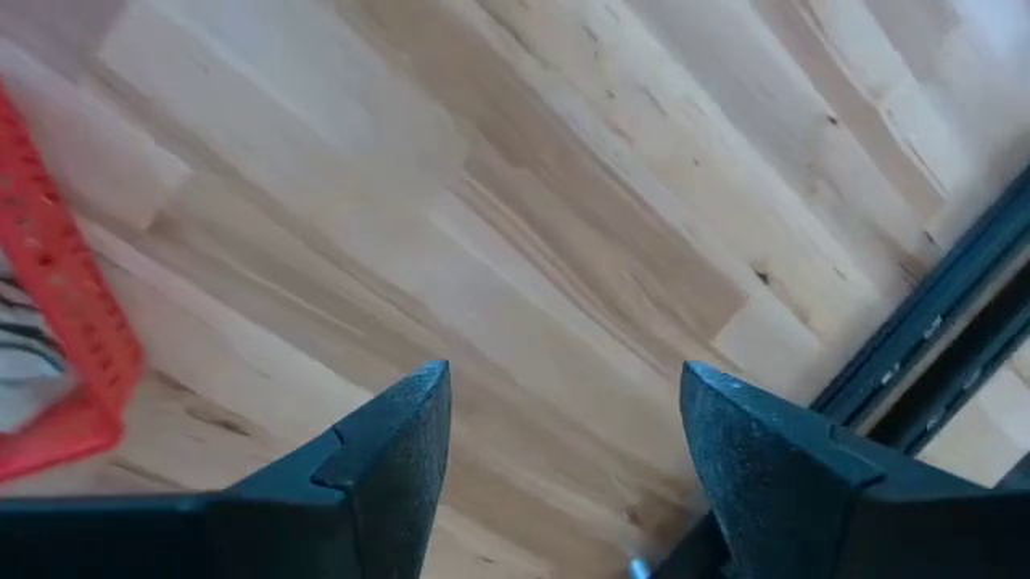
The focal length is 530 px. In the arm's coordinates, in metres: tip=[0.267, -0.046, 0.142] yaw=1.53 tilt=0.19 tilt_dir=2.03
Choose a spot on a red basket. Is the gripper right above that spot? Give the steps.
Red basket: pixel (76, 428)
Spot straight below the gripper: (491, 245)
Offset right in the image ≈ -0.168 m
Offset up in the image ≈ -0.058 m
Image right, in the arm's axes = (cos(yaw), sin(yaw)) = (cos(1.53), sin(1.53)) = (0.041, 0.999)
Image up, in the arm's axes = (-sin(yaw), cos(yaw)) = (-0.999, 0.041)
Move = offset right × image right + offset up × image up = -0.168 × (0.041, 0.999) + (-0.058) × (-0.999, 0.041) = (0.051, -0.170) m
Target = tip + move = (0.267, -0.046) + (0.051, -0.170) = (0.318, -0.216) m
Distance to move = √(0.051² + (-0.170)²) = 0.177 m
Lined up (within 0.02 m)? 0.177 ≥ 0.02, so no
